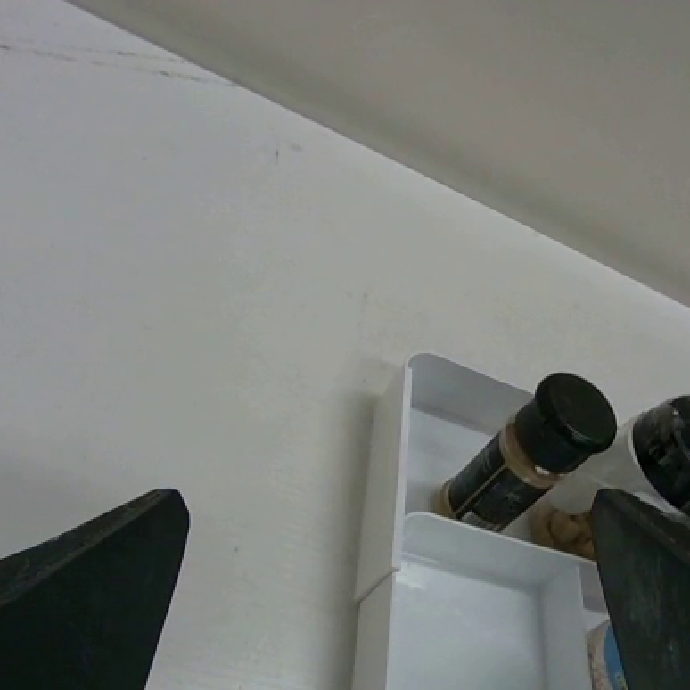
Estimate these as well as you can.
Could you estimate how far the dark bottle at (537, 444) is from the camera? Give it in centimetres. A rough figure will do. Answer in JSON. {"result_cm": 30}
Sideways move to line up with the dark bottle at (537, 444), please. Give it in centimetres. A rough figure will do. Answer in JSON. Count right as positive. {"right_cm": 6}
